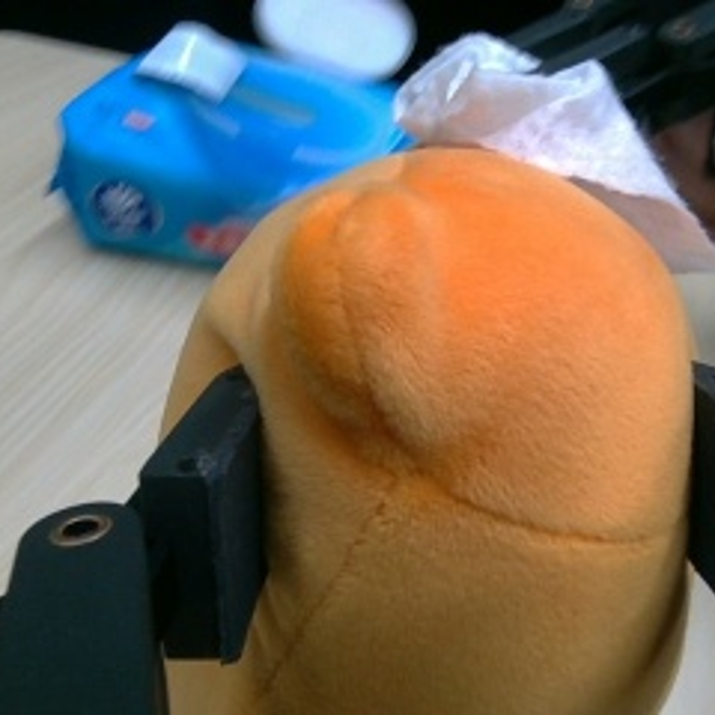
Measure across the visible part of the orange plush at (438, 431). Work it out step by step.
Physical size ≈ 5.3 cm
Edge pixels: (266, 431), (689, 431)
Size in pixels = 689 - 266 = 423 px
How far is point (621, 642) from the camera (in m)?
0.075
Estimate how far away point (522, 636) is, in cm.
7.2
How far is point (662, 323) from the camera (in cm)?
7.8
